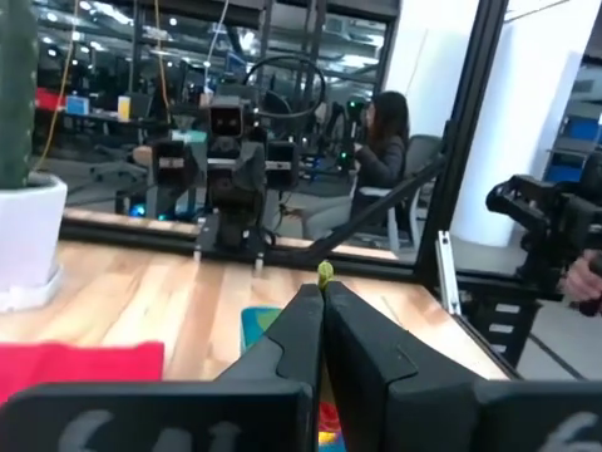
Input: Which one is more distant from the lens: point <1, 45> or point <286, 30>?
Output: My answer is point <286, 30>.
Input: How far is point <482, 79> from me, looking through this camera?
Output: 0.68 metres, roughly.
Input: Camera distance of point <114, 99>?
Output: Point <114, 99> sits about 4.09 metres away.
